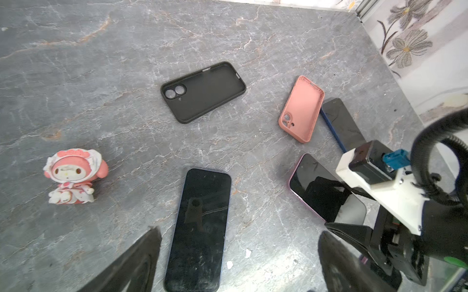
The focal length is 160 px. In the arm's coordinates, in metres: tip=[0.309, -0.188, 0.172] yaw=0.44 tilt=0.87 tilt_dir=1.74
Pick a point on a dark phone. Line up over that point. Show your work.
Dark phone: at (200, 227)
Spot straight below the gripper: (204, 221)
Offset right in the picture ≈ -0.006 m
Offset up in the picture ≈ -0.007 m
Picture right, in the arm's axes = (cos(yaw), sin(yaw)) = (cos(0.44), sin(0.44)) = (0.905, 0.426)
Picture up, in the arm's axes = (-sin(yaw), cos(yaw)) = (-0.426, 0.905)
Move = offset right × picture right + offset up × picture up = -0.006 × (0.905, 0.426) + (-0.007) × (-0.426, 0.905) = (-0.002, -0.009) m
Target = tip + move = (0.309, -0.188) + (-0.002, -0.009) = (0.307, -0.197) m
Length of the move = √((-0.002)² + (-0.009)²) = 0.009 m
Lined up before the move (within 0.02 m)? 0.009 < 0.02, so yes
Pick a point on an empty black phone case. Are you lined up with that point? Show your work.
Empty black phone case: at (202, 92)
Spot straight below the gripper: (204, 221)
Offset right in the picture ≈ -0.017 m
Offset up in the picture ≈ 0.206 m
Picture right, in the arm's axes = (cos(yaw), sin(yaw)) = (cos(0.44), sin(0.44)) = (0.905, 0.426)
Picture up, in the arm's axes = (-sin(yaw), cos(yaw)) = (-0.426, 0.905)
Move = offset right × picture right + offset up × picture up = -0.017 × (0.905, 0.426) + 0.206 × (-0.426, 0.905) = (-0.103, 0.179) m
Target = tip + move = (0.309, -0.188) + (-0.103, 0.179) = (0.206, -0.009) m
Length of the move = √((-0.103)² + 0.179²) = 0.207 m
Lined up (within 0.02 m)? 0.207 ≥ 0.02, so no
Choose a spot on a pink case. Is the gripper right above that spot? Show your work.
Pink case: at (301, 108)
Spot straight below the gripper: (204, 221)
Offset right in the picture ≈ 0.196 m
Offset up in the picture ≈ 0.210 m
Picture right, in the arm's axes = (cos(yaw), sin(yaw)) = (cos(0.44), sin(0.44)) = (0.905, 0.426)
Picture up, in the arm's axes = (-sin(yaw), cos(yaw)) = (-0.426, 0.905)
Move = offset right × picture right + offset up × picture up = 0.196 × (0.905, 0.426) + 0.210 × (-0.426, 0.905) = (0.088, 0.274) m
Target = tip + move = (0.309, -0.188) + (0.088, 0.274) = (0.397, 0.086) m
Length of the move = √(0.088² + 0.274²) = 0.288 m
Lined up (within 0.02 m)? 0.288 ≥ 0.02, so no
